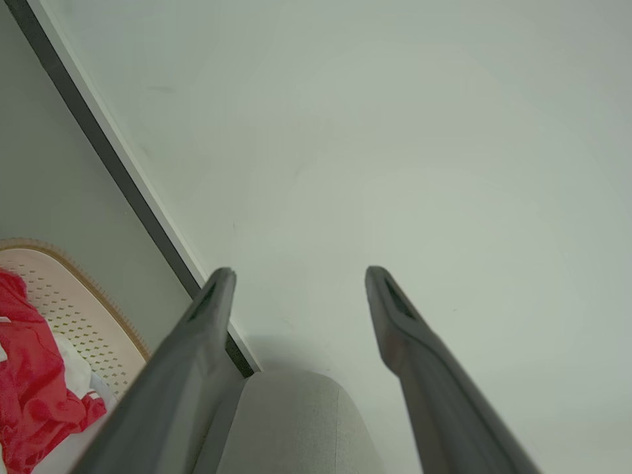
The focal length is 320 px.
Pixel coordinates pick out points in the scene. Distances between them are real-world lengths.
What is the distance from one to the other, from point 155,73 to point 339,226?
0.42m

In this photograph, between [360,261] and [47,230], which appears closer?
[47,230]

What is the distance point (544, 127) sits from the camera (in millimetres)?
533

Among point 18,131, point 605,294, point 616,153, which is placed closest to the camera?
point 18,131

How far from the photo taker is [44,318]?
0.36m

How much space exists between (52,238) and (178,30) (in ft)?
1.27

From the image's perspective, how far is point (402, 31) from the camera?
480mm

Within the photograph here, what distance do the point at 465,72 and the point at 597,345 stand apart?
2.301 ft

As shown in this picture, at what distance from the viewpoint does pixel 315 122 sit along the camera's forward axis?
552mm

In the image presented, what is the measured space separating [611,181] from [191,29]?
73.7 cm

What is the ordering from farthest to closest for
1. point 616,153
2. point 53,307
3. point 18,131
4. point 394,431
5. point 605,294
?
point 394,431
point 605,294
point 616,153
point 18,131
point 53,307

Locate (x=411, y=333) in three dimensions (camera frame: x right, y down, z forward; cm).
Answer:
(2.2, 2.3, 7.7)

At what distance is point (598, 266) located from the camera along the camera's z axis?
2.129 ft

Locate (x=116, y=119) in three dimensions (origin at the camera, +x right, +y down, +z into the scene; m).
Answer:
(-0.369, -0.218, 0.569)

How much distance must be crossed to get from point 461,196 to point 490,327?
1.135 feet

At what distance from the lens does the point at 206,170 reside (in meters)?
0.61

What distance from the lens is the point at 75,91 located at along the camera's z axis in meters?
0.54

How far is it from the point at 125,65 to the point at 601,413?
4.535 feet

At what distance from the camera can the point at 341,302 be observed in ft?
2.45

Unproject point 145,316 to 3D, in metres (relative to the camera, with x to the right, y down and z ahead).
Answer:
(-0.351, 0.163, 0.626)

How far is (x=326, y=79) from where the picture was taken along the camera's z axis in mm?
518

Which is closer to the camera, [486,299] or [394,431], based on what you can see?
[486,299]

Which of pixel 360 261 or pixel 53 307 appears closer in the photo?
pixel 53 307
